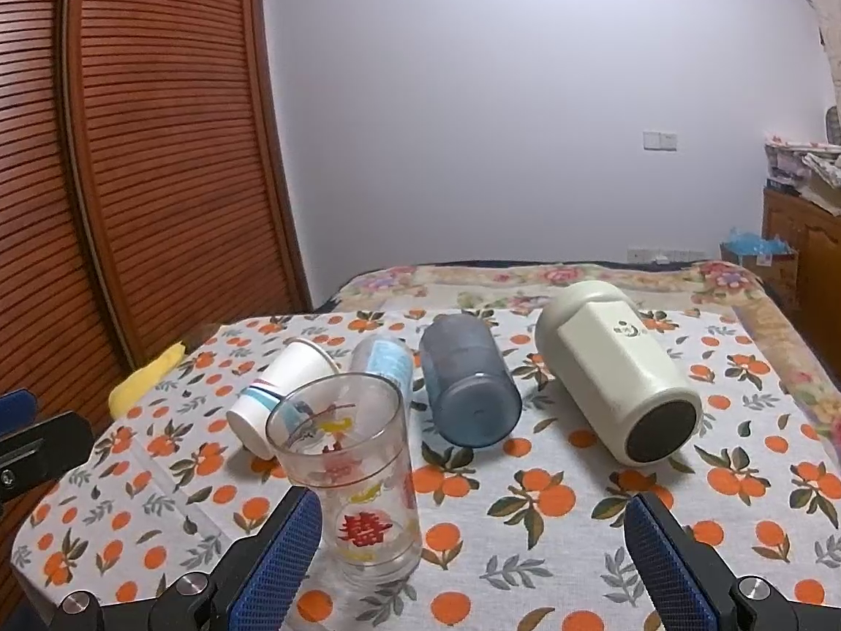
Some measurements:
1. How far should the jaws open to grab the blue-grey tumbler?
2.5in.
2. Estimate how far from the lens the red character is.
7.9in.
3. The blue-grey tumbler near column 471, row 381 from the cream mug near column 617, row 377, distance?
3.8in.
